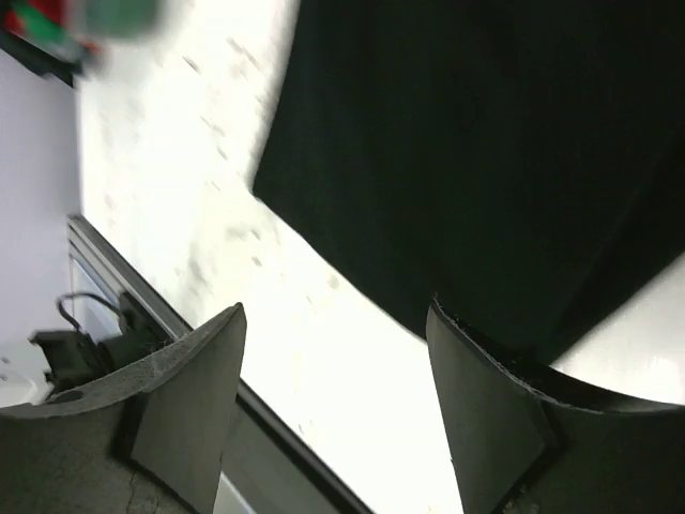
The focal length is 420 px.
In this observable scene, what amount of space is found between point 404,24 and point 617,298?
18.7cm

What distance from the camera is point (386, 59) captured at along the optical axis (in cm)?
25.1

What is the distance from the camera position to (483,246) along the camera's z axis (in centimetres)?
23.6

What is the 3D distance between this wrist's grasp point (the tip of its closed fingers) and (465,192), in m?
0.13

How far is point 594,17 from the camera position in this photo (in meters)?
0.18

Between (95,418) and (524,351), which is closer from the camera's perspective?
(95,418)

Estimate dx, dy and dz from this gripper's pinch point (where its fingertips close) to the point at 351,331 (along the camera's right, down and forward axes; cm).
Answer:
(1.0, 3.6, 17.6)

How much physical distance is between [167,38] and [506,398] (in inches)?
18.24

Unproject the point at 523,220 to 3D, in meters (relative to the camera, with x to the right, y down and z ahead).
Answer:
(0.097, -0.020, 0.220)

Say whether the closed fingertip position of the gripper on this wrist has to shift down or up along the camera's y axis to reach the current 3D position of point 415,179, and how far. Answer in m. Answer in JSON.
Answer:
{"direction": "up", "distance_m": 0.068}

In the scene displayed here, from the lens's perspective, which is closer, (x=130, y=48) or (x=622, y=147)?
(x=622, y=147)

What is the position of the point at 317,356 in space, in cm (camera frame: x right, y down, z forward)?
(-2.0, 8.3, 35.7)

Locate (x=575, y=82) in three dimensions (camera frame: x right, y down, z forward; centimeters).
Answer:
(10.9, -8.2, 19.3)

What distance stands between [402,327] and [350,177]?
10.9 centimetres

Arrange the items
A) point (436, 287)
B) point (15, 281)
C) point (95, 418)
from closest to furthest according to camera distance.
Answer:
point (95, 418) → point (436, 287) → point (15, 281)

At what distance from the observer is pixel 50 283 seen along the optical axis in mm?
738

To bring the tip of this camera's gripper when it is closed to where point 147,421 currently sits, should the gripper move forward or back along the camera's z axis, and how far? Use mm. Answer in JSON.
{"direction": "back", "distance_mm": 75}

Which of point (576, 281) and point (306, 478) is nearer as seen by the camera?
point (576, 281)

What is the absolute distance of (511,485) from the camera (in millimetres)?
78

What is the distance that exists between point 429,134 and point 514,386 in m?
0.19

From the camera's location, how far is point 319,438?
0.38m

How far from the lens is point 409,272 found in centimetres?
27.1

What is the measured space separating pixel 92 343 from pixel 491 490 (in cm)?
52.6

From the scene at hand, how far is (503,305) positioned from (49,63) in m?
0.57

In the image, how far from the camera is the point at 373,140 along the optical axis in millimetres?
266

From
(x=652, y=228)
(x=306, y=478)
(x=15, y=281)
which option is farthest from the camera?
(x=15, y=281)

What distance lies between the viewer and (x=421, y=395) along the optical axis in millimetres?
292
